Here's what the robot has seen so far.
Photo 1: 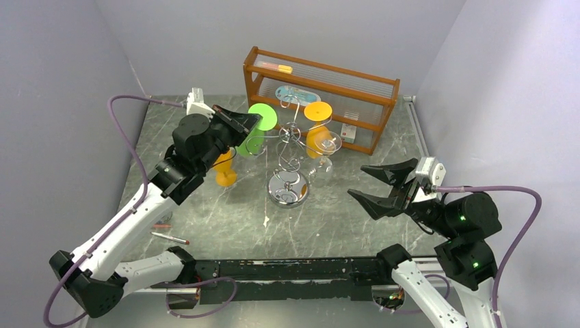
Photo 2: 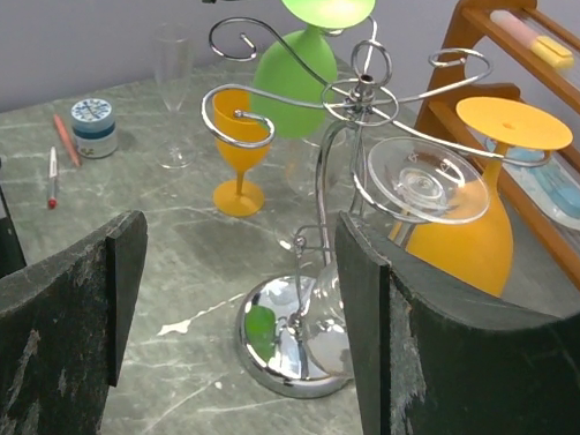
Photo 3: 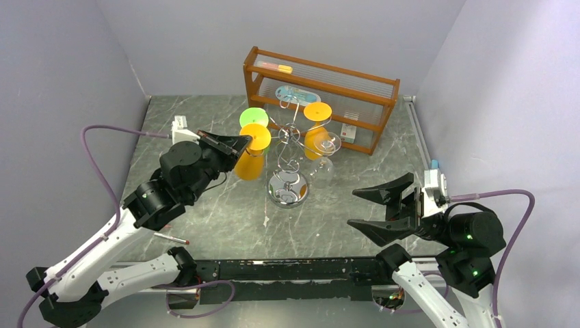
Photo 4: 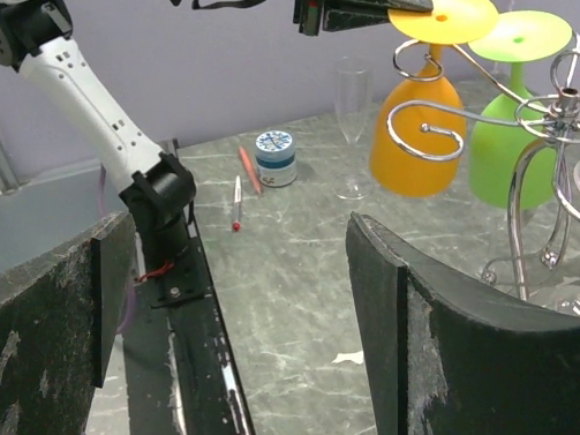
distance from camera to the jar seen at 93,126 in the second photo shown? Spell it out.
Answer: seventy-four centimetres
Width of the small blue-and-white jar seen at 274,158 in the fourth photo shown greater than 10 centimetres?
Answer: nope
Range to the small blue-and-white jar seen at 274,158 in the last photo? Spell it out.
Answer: seventy-nine centimetres
